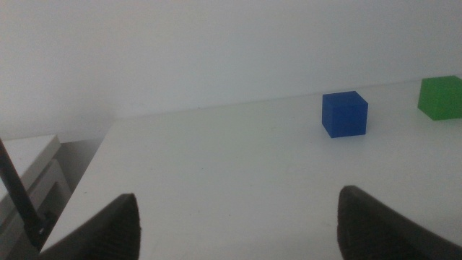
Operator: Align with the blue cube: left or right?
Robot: Right
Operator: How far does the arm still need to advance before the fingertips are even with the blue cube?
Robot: Around 35.1 centimeters
